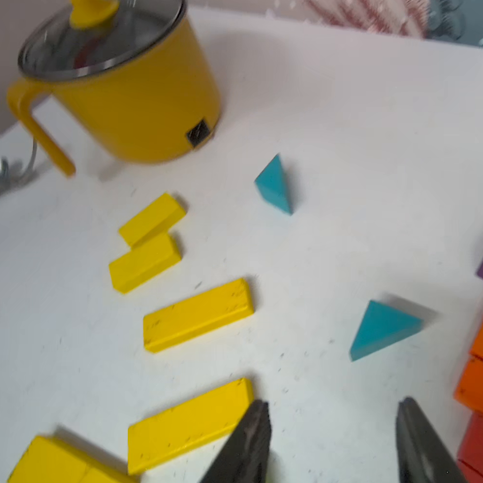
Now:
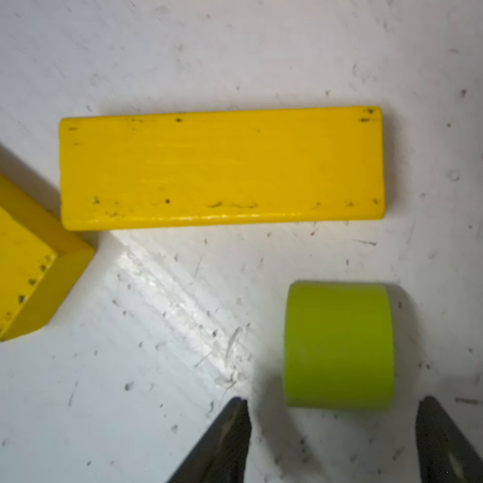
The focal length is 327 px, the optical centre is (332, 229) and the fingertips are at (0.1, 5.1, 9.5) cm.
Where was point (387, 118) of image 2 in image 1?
[253, 377]
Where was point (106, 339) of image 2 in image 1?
out of view
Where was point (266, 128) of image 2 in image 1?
[204, 400]
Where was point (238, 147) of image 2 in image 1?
[195, 412]
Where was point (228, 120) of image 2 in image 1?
[190, 403]
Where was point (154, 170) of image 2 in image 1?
[163, 433]
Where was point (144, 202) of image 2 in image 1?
[160, 449]
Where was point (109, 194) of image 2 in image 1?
[146, 450]
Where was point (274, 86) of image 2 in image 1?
[210, 380]
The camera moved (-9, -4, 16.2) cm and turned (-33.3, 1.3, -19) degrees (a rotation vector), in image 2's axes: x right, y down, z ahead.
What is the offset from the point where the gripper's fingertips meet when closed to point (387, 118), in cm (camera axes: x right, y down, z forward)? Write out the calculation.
Match in image 1: (253, 377)
Lens distortion: small
With the camera's turn undone = (253, 377) rotated by (33.3, -1.3, 19) degrees = (239, 148)
Disparity in x = 239 - 387 = -148 px
Pixels from centre = 239 - 332 = -93 px
Depth = (focal length * move right - pixels from centre * move ahead) / disparity = (327 * (-9) - (-93) * 16.2) / (-148) = (-2943 - (-1506.6)) / (-148) = -1436.4 / (-148) = 9.7 cm
Right of the camera ≈ 1.6 cm
Down from the camera ≈ -3.1 cm
From the fingertips = (right, down, depth) - fingertips = (1.6, -3.1, 9.7) - (0.1, 5.1, 9.5) = (1.5, -8.2, 0.2) cm
Would the fingertips close on that exact spot? no
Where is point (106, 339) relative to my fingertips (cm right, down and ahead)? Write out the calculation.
Match in image 1: out of view, so can't triangulate
Depth by eye ≈ 10.3 cm
Right of the camera ≈ -7.1 cm
Down from the camera ≈ 3.2 cm
From the fingertips = (right, down, depth) - fingertips = (-7.1, 3.2, 10.3) - (0.1, 5.1, 9.5) = (-7.2, -1.9, 0.8) cm
Would the fingertips close on that exact spot? no
